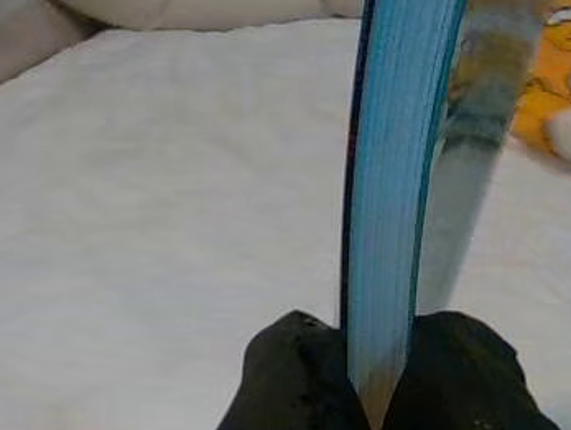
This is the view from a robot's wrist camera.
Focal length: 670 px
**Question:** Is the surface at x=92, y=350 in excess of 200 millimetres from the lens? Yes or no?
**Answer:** Yes.

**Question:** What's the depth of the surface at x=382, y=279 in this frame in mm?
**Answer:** The depth is 74 millimetres.

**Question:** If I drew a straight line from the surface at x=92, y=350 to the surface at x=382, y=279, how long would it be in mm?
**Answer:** That's roughly 382 millimetres.

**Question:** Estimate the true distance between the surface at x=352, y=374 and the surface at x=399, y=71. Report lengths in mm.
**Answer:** It's about 35 millimetres.

